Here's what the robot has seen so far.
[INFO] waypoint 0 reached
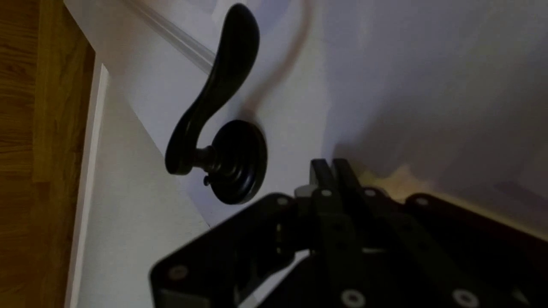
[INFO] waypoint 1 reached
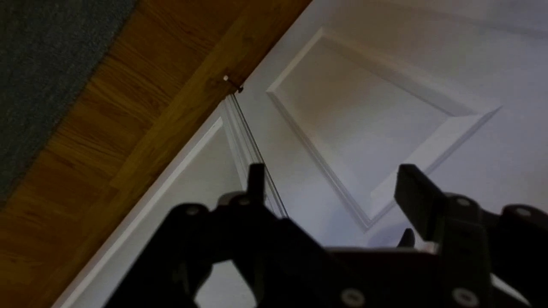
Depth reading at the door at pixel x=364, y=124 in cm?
60.1 centimetres
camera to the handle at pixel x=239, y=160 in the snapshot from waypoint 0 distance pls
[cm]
23.0 centimetres
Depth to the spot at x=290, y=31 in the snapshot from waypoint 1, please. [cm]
111.9 centimetres
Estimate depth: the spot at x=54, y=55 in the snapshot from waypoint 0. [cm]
92.3 centimetres
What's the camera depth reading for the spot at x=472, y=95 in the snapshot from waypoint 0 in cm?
13.8 centimetres
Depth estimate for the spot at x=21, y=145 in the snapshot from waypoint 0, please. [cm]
99.8 centimetres
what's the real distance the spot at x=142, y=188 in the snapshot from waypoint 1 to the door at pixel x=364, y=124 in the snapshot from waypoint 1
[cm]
104.1 centimetres
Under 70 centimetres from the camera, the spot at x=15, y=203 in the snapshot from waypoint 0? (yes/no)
no
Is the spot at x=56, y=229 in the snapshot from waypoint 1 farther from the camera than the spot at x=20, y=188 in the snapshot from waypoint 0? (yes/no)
yes
